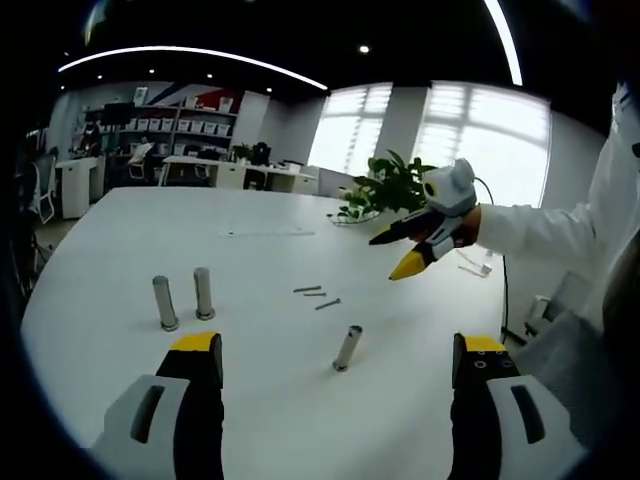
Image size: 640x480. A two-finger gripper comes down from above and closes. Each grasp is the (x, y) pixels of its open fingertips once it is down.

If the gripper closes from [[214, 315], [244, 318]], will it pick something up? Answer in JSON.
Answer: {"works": false, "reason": "misses"}

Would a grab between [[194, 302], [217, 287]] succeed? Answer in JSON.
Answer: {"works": true}

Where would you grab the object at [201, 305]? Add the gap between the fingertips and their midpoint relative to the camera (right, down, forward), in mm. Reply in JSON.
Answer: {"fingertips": [[186, 294], [218, 293]], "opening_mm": 42, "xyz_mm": [-156, 60, 212]}

